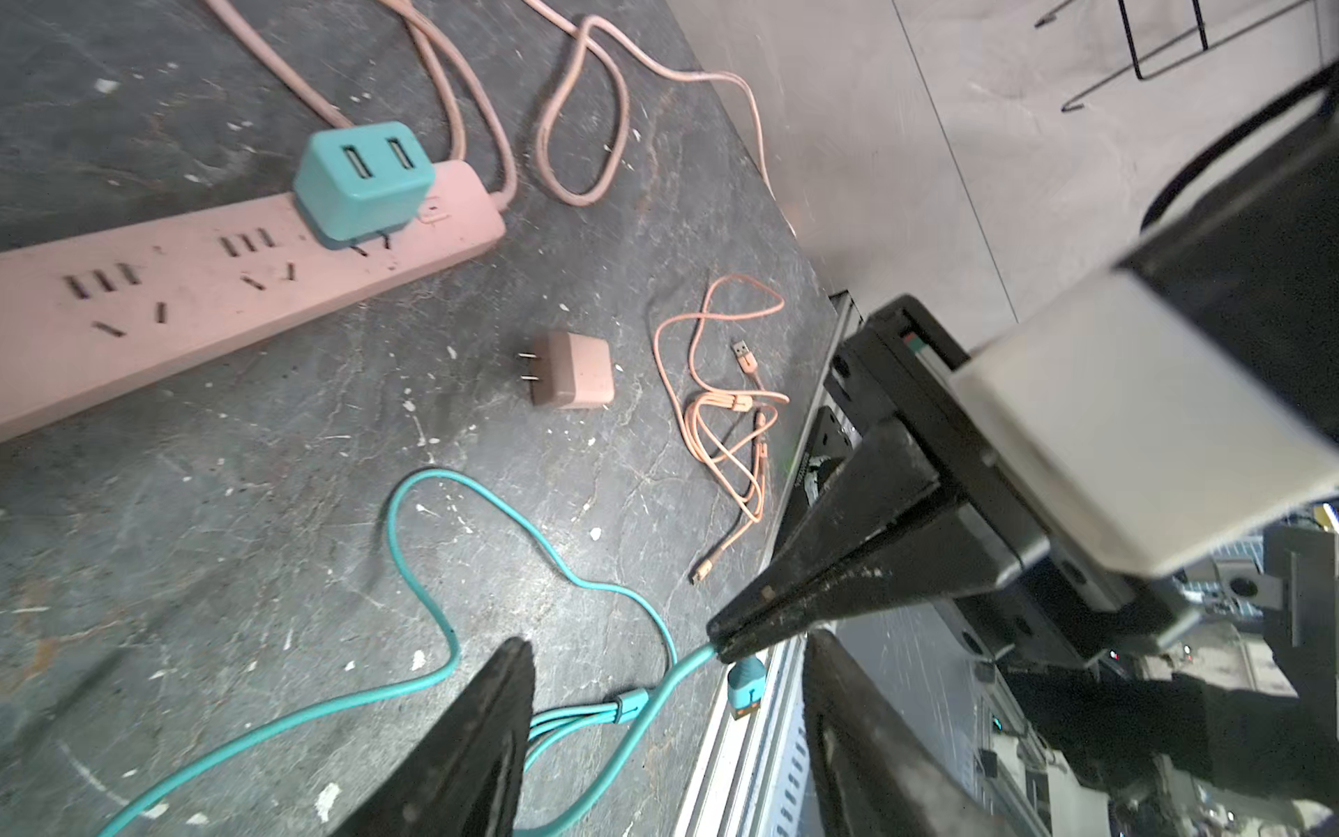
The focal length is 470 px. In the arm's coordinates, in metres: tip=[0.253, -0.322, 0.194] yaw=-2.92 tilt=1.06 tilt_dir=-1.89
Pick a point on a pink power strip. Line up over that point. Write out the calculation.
Pink power strip: pixel (127, 303)
Where the gripper would land: (408, 630)
Gap right in the picture ≈ -0.115 m
Gap up in the picture ≈ 0.100 m
Picture right, in the arm's axes = (cos(yaw), sin(yaw)) = (cos(-2.92), sin(-2.92)) = (-0.976, -0.220)
Picture up, in the arm's axes = (-sin(yaw), cos(yaw)) = (0.220, -0.976)
Move = gap right × picture right + gap up × picture up = -0.115 × (-0.976, -0.220) + 0.100 × (0.220, -0.976) = (0.134, -0.072) m
New position = tip + move = (0.253, -0.322) + (0.134, -0.072) = (0.387, -0.394) m
Distance to move = √(0.134² + (-0.072)²) = 0.152 m
Already lined up (within 0.02 m)? 0.152 ≥ 0.02, so no
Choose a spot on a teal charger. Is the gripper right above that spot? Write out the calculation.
Teal charger: pixel (365, 169)
Where the gripper would land: (408, 630)
Gap right in the picture ≈ -0.065 m
Gap up in the picture ≈ 0.155 m
Picture right, in the arm's axes = (cos(yaw), sin(yaw)) = (cos(-2.92), sin(-2.92)) = (-0.976, -0.220)
Picture up, in the arm's axes = (-sin(yaw), cos(yaw)) = (0.220, -0.976)
Move = gap right × picture right + gap up × picture up = -0.065 × (-0.976, -0.220) + 0.155 × (0.220, -0.976) = (0.098, -0.137) m
New position = tip + move = (0.253, -0.322) + (0.098, -0.137) = (0.351, -0.459) m
Distance to move = √(0.098² + (-0.137)²) = 0.168 m
Lined up (within 0.02 m)? 0.168 ≥ 0.02, so no
